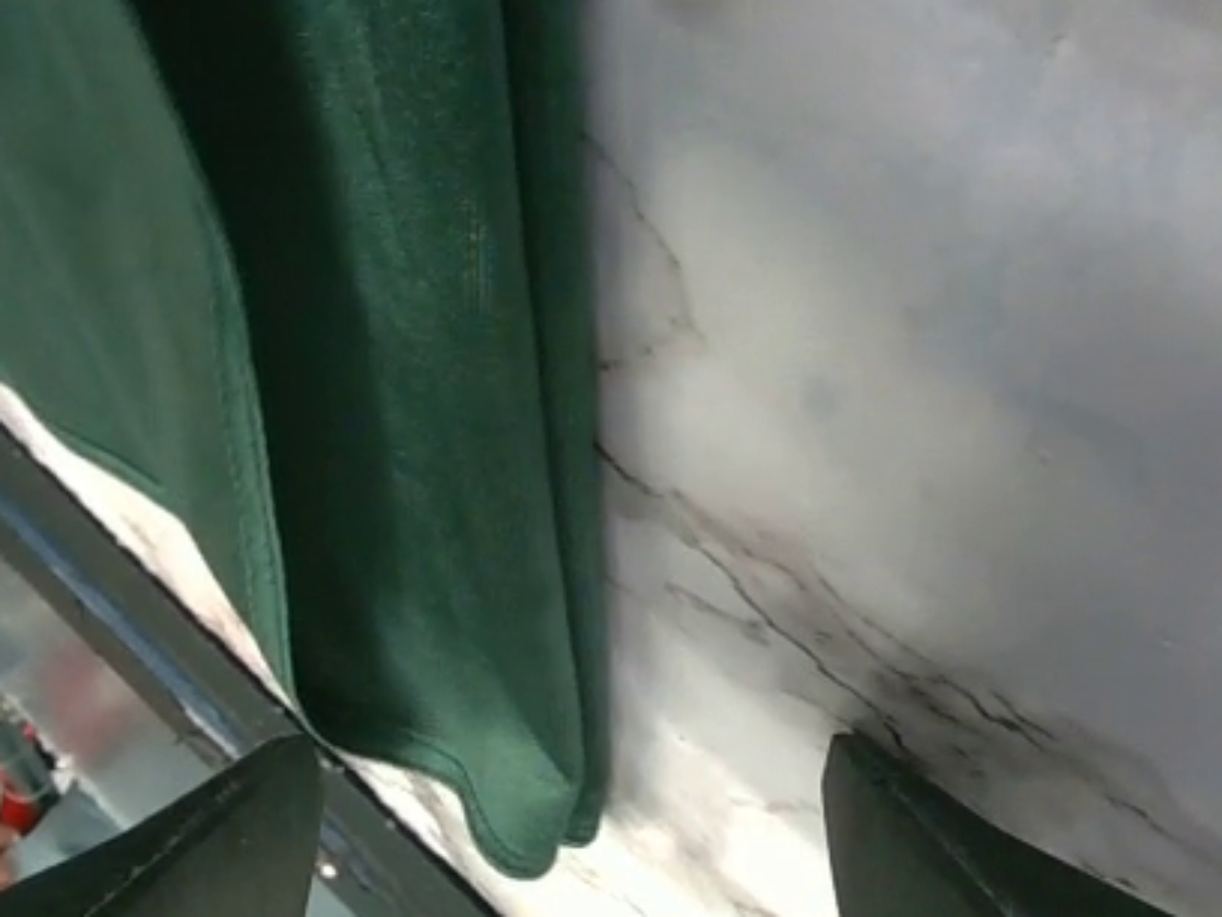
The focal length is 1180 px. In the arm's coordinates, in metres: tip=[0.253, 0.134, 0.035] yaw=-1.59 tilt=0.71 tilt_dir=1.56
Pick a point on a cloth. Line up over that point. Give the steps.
Cloth: at (220, 160)
Spot straight below the gripper: (685, 648)
Gap right in the picture ≈ -0.063 m
Gap up in the picture ≈ 0.055 m
Picture right, in the arm's axes = (cos(yaw), sin(yaw)) = (cos(-1.59), sin(-1.59)) = (-0.019, -1.000)
Picture up, in the arm's axes = (-sin(yaw), cos(yaw)) = (1.000, -0.019)
Move = gap right · picture right + gap up · picture up = -0.063 · (-0.019, -1.000) + 0.055 · (1.000, -0.019) = (0.056, 0.062) m
Target = tip + move = (0.253, 0.134) + (0.056, 0.062) = (0.309, 0.196) m
Distance to move = √(0.056² + 0.062²) = 0.084 m
Lined up before the move (within 0.02 m)? 0.084 ≥ 0.02, so no
